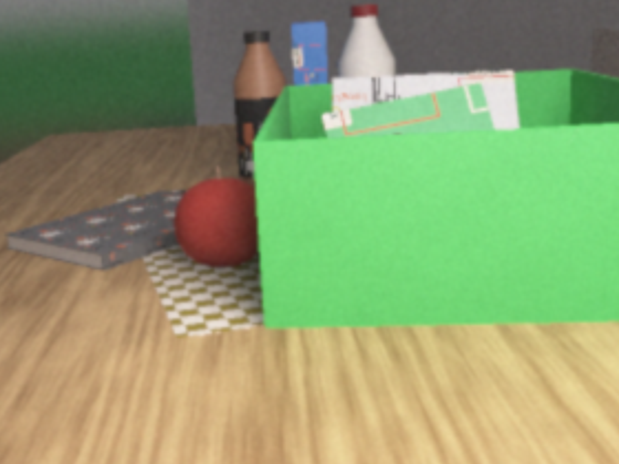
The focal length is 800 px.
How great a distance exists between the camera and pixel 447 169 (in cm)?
48.7

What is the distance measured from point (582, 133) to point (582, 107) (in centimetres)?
37.0

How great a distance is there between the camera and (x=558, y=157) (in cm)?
48.5

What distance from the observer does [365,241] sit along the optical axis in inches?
19.68

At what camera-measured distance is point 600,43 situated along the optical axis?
1.536 m

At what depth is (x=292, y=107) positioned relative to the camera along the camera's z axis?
872mm

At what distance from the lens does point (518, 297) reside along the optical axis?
507 millimetres

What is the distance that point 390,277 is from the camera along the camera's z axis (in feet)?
1.658

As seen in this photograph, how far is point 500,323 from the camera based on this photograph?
1.680 ft

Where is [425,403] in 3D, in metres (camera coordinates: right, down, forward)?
(0.057, 0.086, 0.415)

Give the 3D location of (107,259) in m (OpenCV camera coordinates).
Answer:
(-0.167, 0.023, 0.649)

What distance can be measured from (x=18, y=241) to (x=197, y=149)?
56.5 centimetres

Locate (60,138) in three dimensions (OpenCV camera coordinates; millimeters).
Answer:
(-470, -178, 1476)

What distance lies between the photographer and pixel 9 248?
724mm
